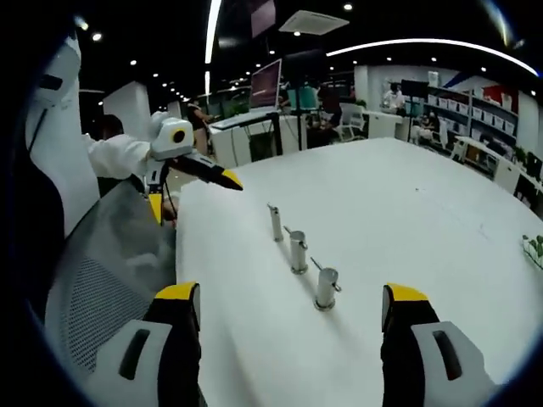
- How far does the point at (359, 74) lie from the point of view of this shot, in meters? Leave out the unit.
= 4.205
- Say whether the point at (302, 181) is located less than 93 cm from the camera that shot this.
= yes
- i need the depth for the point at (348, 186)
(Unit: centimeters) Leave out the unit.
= 43.9
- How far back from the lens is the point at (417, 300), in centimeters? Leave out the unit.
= 7.2
